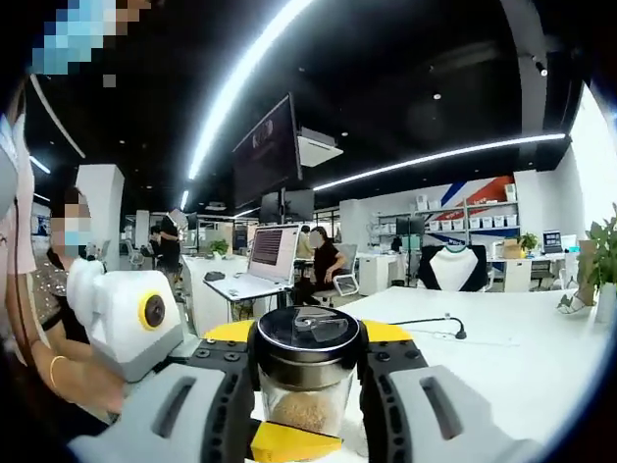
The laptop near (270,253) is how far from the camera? 89 centimetres
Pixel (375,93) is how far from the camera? 215 centimetres
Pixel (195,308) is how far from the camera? 174 centimetres
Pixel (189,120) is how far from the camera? 241 centimetres
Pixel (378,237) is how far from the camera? 547 centimetres
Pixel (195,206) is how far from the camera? 594 centimetres
